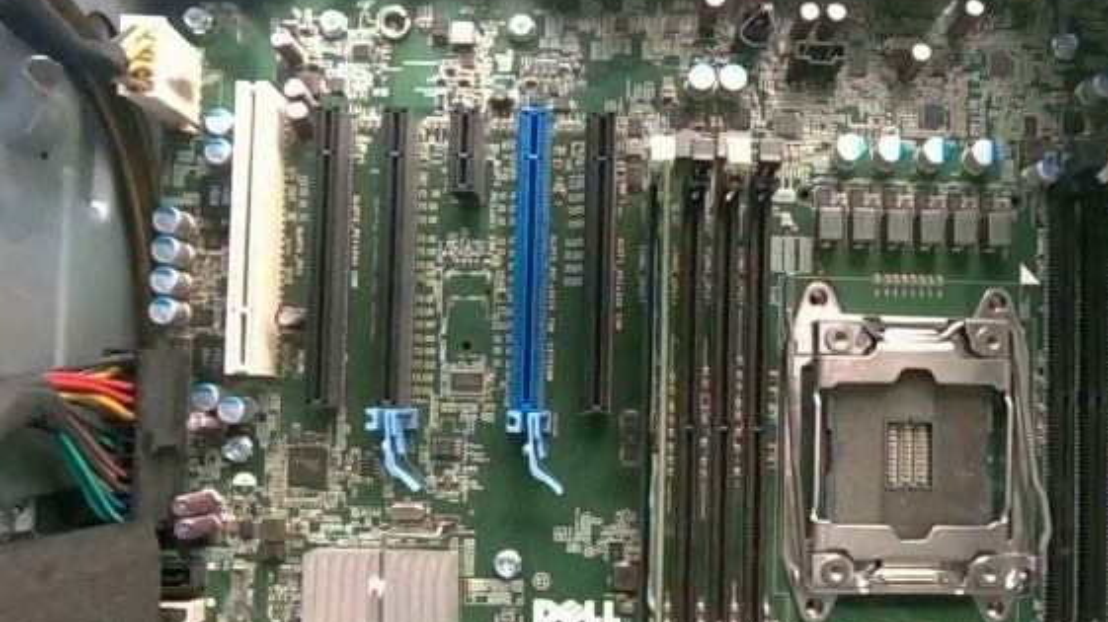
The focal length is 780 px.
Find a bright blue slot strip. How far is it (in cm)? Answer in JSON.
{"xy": [526, 263], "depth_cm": 23.1}
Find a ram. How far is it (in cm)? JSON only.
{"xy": [660, 421], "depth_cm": 22.5}
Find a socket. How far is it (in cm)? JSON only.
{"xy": [911, 445], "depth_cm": 23.9}
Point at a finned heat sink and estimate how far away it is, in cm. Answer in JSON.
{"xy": [380, 621], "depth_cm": 22.7}
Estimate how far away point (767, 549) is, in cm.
23.6
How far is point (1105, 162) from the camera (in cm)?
22.7
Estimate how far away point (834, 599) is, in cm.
23.6
